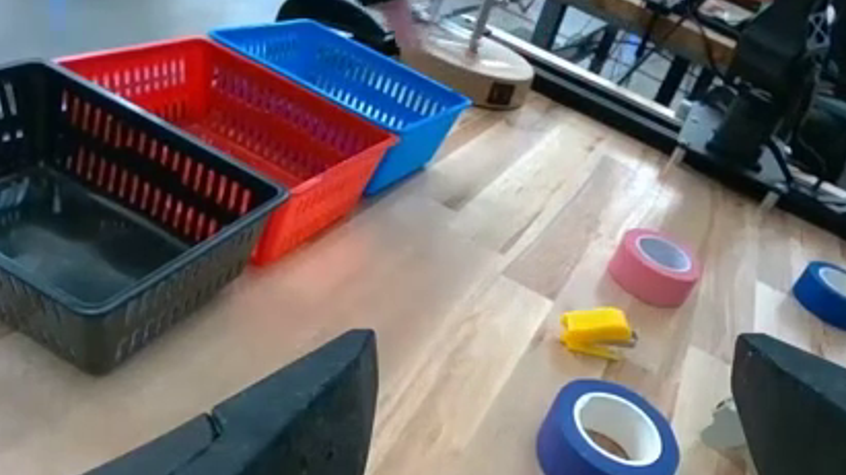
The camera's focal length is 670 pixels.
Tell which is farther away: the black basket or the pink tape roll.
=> The pink tape roll.
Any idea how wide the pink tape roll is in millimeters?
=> 56 millimetres.
